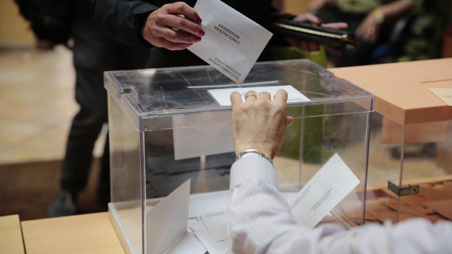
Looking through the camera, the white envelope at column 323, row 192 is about 1.75m away.
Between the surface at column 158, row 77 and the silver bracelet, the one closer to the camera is the silver bracelet.
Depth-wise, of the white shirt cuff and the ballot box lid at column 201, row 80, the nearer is the white shirt cuff.
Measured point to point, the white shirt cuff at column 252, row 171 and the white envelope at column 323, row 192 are 0.36m apart.
